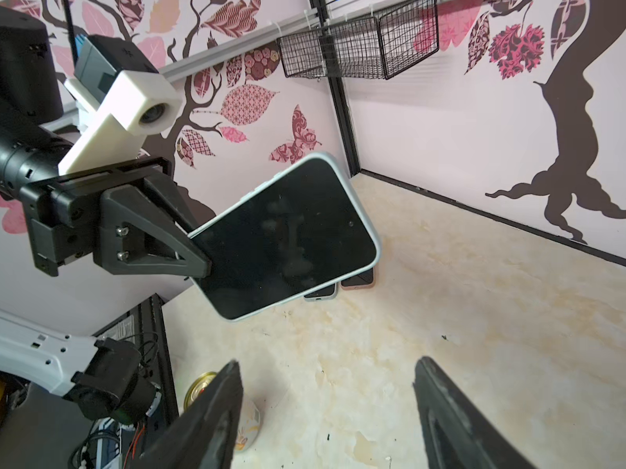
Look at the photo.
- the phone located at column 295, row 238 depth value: 17.1 cm
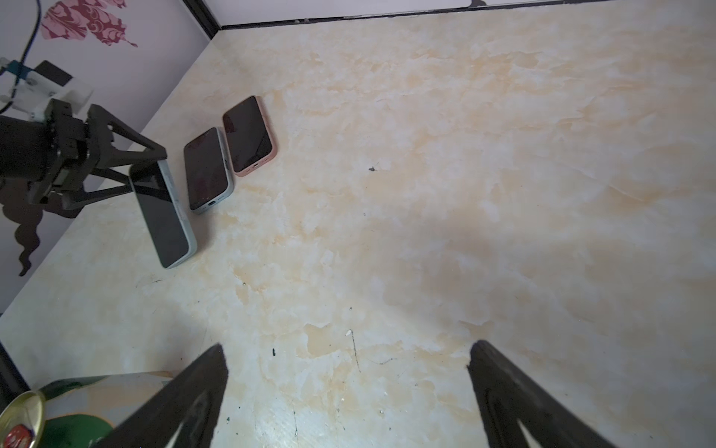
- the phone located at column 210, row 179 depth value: 39.3 cm
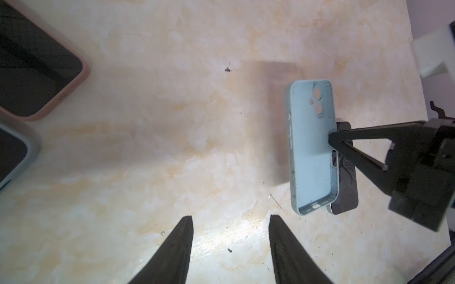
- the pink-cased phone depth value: 14.7 cm
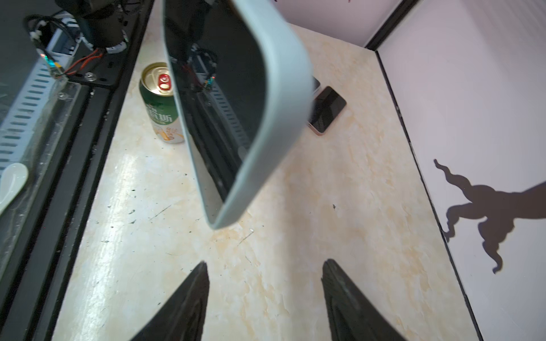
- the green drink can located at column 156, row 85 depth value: 24.7 cm
